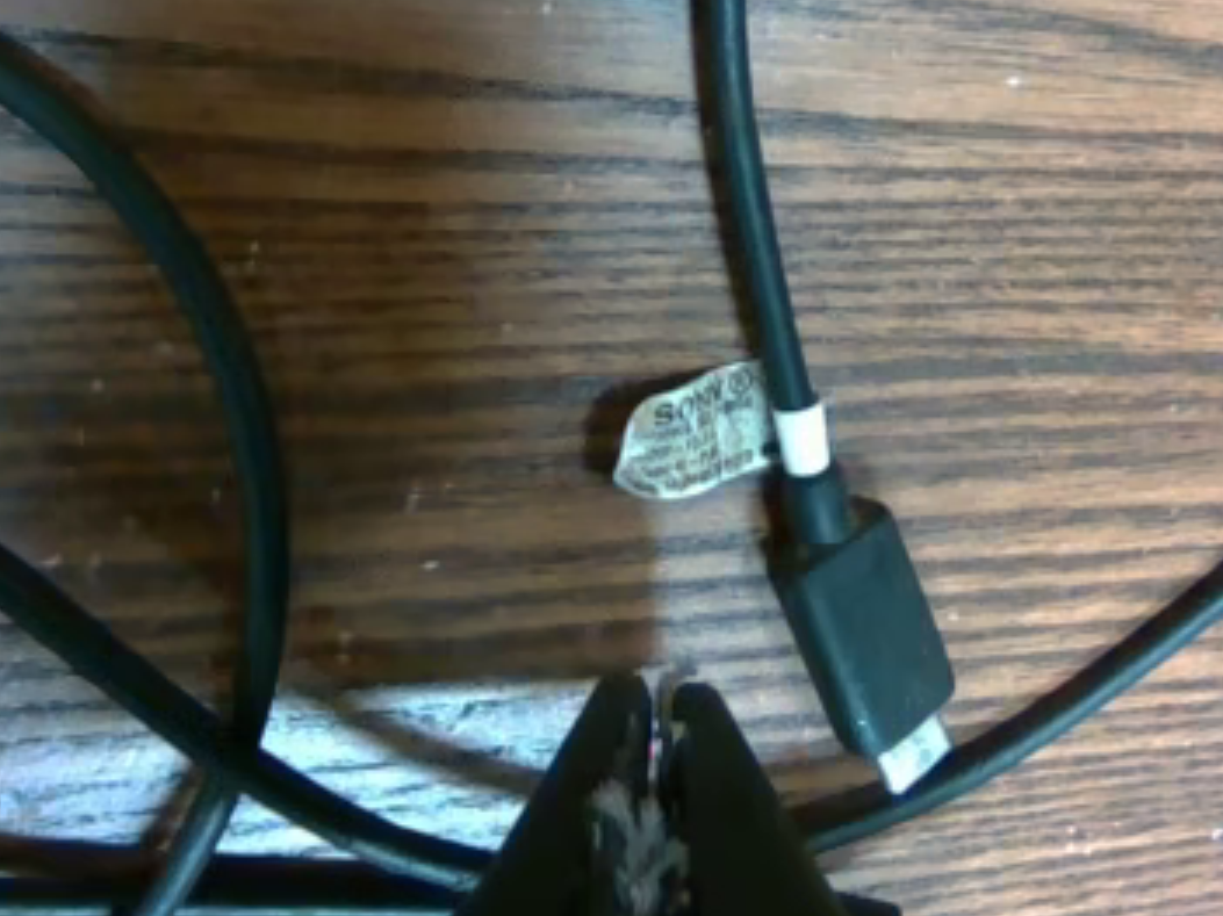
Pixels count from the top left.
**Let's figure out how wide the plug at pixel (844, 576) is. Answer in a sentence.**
To grasp the plug at pixel (844, 576), the gripper must open about 0.5 in.

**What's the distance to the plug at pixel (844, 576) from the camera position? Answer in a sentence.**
The camera's distance to the plug at pixel (844, 576) comes out to 3.9 in.

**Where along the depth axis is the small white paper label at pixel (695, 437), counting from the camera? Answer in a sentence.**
The estimated depth of the small white paper label at pixel (695, 437) from the camera is 3.7 in.

